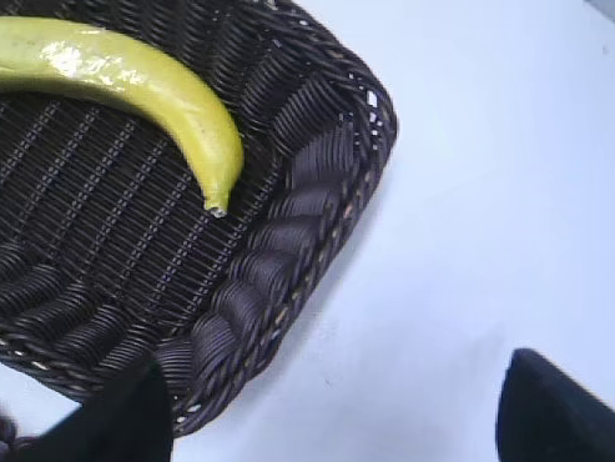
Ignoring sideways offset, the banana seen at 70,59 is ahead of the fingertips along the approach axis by 247 mm.
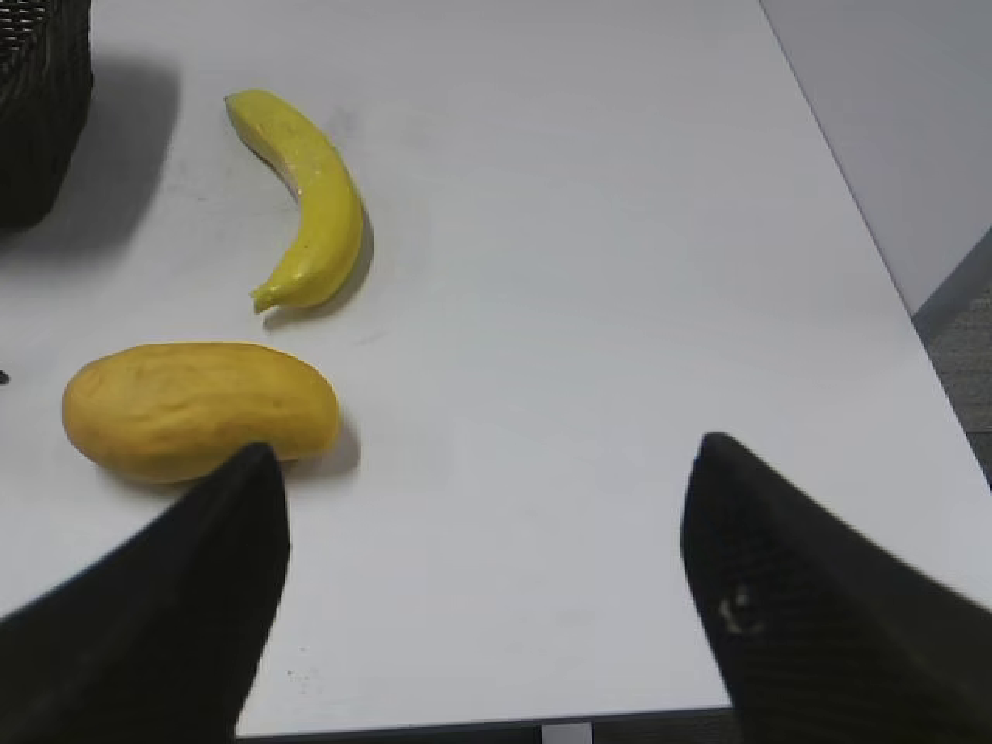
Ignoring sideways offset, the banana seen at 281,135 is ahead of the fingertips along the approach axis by 360 mm.
